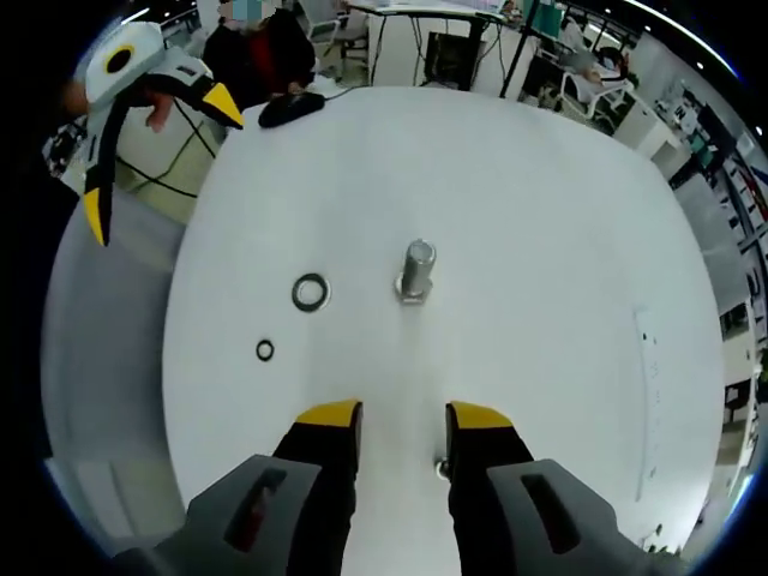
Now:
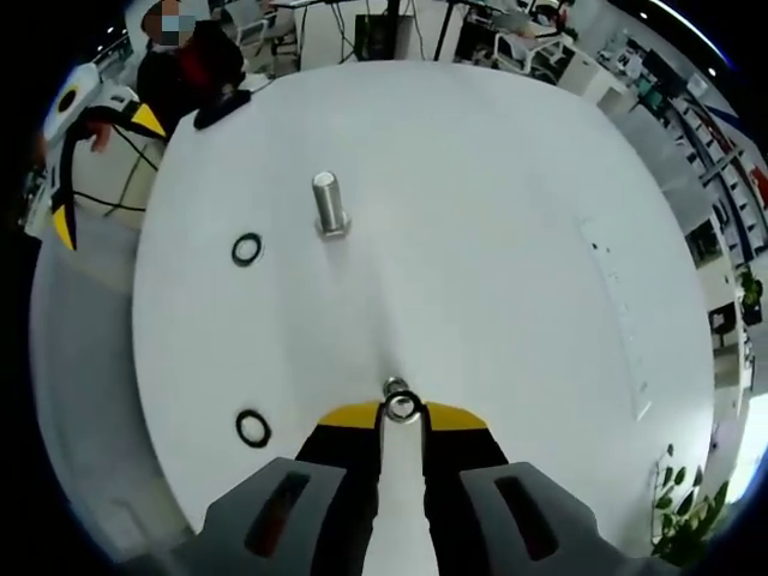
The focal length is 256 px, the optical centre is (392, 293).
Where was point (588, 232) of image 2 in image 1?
[642, 322]
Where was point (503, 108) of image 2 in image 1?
[580, 172]
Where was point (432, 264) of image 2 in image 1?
[502, 348]
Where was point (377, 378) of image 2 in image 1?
[427, 453]
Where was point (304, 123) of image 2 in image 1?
[384, 153]
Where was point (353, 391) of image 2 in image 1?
[402, 461]
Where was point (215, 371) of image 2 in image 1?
[257, 413]
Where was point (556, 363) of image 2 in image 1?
[585, 450]
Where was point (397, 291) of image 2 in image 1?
[464, 371]
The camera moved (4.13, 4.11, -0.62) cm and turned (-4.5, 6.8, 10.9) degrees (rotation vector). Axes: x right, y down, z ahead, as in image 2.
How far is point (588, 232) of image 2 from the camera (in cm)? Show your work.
In image 1: (642, 322)
Lens distortion: too large to triangulate
Depth by eye ≈ 26.6 cm
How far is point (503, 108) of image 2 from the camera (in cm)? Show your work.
In image 1: (580, 172)
Lens distortion: too large to triangulate
Depth by eye ≈ 33.2 cm
